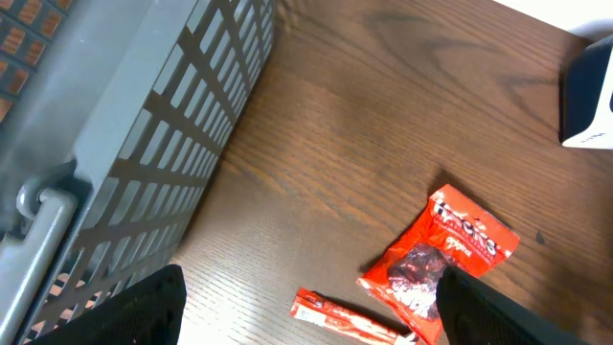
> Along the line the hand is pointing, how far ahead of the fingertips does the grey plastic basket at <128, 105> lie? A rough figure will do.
Approximately 2 in
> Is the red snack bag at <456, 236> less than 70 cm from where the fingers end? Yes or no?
Yes
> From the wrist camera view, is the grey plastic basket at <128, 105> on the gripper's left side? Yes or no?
Yes
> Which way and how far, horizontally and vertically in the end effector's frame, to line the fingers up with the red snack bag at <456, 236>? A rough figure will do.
6 in to the right, then 6 in down
